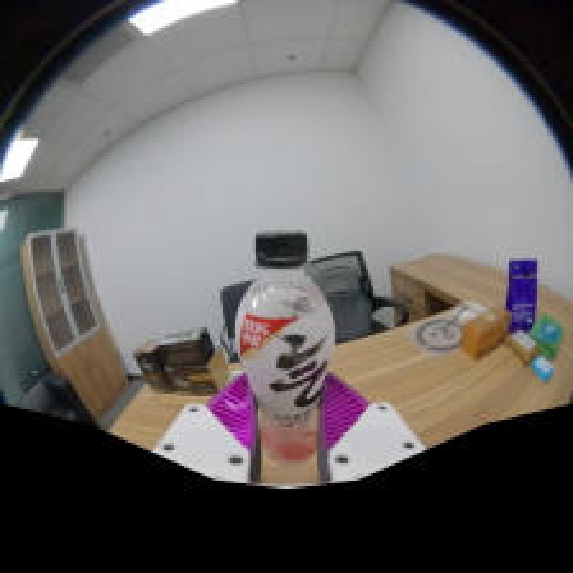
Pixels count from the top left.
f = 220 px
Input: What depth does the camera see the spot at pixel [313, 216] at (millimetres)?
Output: 1624
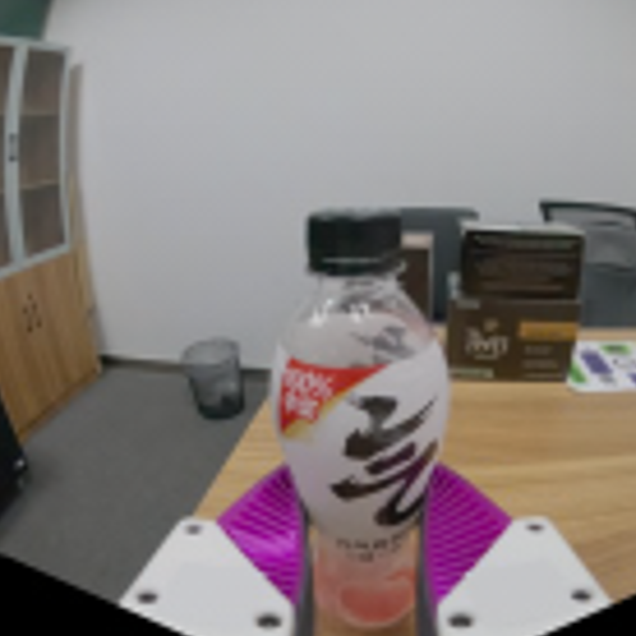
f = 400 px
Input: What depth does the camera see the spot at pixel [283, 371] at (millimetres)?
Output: 103
